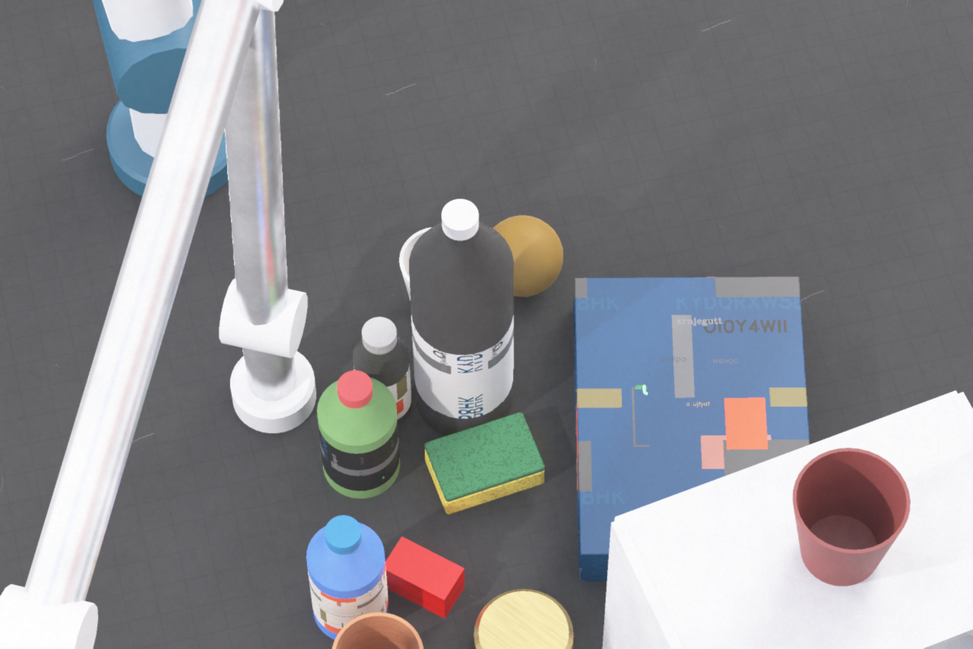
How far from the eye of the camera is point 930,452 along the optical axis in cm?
239.2

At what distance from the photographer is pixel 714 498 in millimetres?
2372

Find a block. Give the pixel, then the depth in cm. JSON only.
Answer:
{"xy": [424, 577], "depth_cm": 262.5}

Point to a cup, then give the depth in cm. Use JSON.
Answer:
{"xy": [848, 514], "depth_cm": 235.7}

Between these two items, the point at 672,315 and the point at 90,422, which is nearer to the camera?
the point at 90,422

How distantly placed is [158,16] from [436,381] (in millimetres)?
398

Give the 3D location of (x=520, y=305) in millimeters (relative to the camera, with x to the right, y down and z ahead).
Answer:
(31, -18, 2804)

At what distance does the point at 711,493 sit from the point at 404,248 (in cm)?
48.0

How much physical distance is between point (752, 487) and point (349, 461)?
1.386 feet

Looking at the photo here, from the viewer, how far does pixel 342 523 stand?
99.42 inches

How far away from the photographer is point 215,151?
2.238m

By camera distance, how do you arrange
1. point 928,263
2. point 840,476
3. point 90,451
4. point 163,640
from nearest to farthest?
point 90,451, point 840,476, point 163,640, point 928,263

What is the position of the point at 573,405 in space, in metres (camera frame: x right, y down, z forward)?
(0.078, 0.073, 2.752)

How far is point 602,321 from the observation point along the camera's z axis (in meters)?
2.730

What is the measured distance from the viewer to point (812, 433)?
2736 millimetres

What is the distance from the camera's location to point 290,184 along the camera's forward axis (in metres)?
2.870

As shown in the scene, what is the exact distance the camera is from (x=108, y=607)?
2655 millimetres

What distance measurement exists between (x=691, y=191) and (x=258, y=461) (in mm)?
487

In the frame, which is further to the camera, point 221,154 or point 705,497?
point 221,154
